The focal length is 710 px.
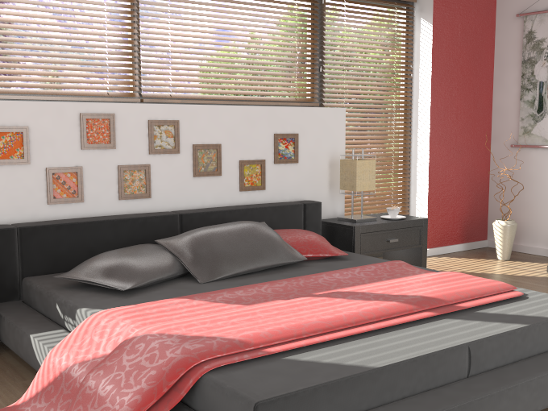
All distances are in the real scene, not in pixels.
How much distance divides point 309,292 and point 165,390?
3.69 feet

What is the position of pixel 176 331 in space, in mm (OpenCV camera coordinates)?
(-340, 442, 2501)

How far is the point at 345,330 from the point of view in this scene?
103 inches

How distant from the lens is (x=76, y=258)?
383 centimetres

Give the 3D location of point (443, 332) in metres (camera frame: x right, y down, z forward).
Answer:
(0.63, 0.47, 2.65)

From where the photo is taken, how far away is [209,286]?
343 centimetres

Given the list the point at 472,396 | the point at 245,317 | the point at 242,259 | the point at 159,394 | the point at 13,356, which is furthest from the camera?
the point at 242,259

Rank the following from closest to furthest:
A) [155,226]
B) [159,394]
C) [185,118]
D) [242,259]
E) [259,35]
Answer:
[159,394] < [242,259] < [155,226] < [185,118] < [259,35]

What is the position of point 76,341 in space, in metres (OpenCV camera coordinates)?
(-0.75, 0.52, 2.74)

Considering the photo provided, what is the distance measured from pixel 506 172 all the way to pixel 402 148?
1004 mm

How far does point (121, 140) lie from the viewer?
4.13 metres

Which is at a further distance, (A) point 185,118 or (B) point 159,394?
(A) point 185,118

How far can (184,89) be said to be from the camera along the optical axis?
15.3ft

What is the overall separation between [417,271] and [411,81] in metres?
2.62

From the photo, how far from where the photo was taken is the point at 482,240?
6311 millimetres

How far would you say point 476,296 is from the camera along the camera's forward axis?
10.1 ft

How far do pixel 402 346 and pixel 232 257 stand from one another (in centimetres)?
136

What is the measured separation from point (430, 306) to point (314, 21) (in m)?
2.94

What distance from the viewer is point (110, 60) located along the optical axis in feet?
14.4

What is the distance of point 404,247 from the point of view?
16.2 feet

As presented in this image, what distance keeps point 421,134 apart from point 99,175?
9.39ft

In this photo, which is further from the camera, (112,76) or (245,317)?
(112,76)

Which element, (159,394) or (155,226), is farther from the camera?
(155,226)
